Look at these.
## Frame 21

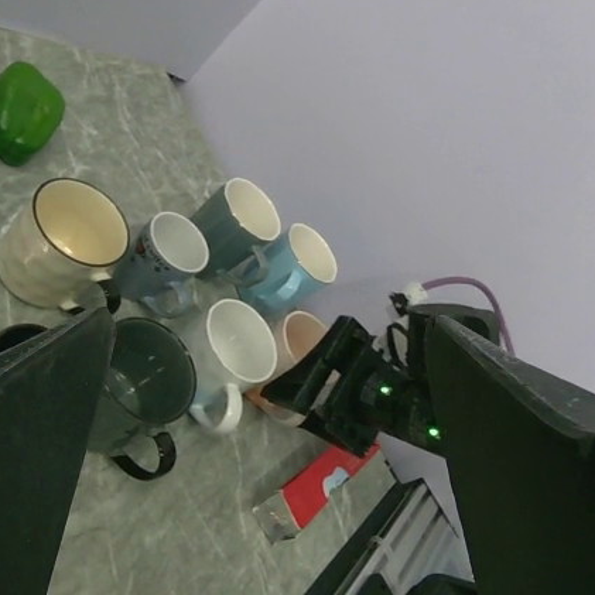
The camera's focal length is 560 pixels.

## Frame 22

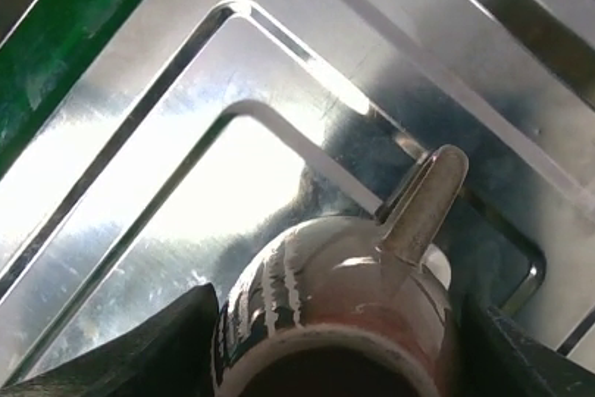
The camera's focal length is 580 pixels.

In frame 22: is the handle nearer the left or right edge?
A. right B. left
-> A
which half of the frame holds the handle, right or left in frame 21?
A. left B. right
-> A
